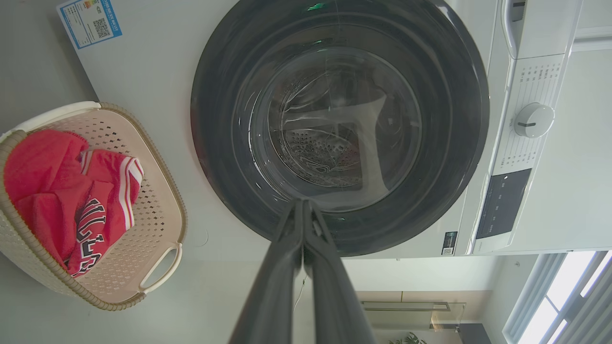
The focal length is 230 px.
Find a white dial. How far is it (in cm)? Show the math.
Position in the image: (534, 120)
Edges: (517, 116), (551, 125)
Size in pixels = √((551 − 517)² + (125 − 116)²) = 35 px
Physical size ≈ 5.6 cm
Depth = focal length × physical size ÷ size in pixels = 230 × 5.6 ÷ 35 = 36.8 cm
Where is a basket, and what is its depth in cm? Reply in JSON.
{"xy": [111, 288], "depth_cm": 36.8}
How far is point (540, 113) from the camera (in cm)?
34.2
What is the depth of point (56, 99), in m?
0.386
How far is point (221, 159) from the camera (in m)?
0.397
